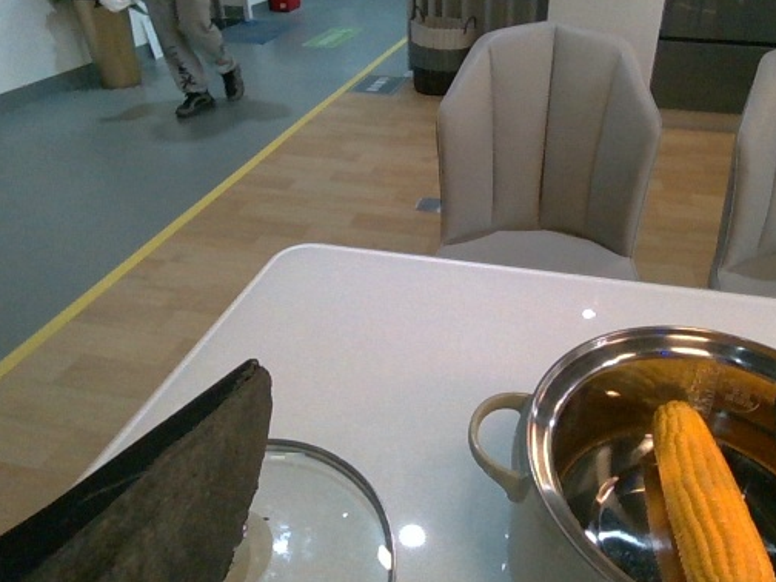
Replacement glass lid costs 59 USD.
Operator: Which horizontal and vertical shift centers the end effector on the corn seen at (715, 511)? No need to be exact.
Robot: 0.15 metres right; 0.26 metres down
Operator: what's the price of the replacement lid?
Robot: 59 USD
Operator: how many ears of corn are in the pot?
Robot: Just one
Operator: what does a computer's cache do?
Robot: It keeps frequently used data close at hand so it can be accessed faster.
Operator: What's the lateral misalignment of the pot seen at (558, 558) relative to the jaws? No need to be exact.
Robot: 0.04 metres right
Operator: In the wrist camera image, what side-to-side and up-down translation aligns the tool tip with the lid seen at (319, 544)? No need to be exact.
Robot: 0.12 metres left; 0.35 metres down
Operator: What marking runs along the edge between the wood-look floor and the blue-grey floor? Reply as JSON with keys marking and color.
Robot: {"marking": "straight line", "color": "yellow"}
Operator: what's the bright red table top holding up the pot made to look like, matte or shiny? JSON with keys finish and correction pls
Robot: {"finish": "shiny", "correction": "the table top is white, not red"}
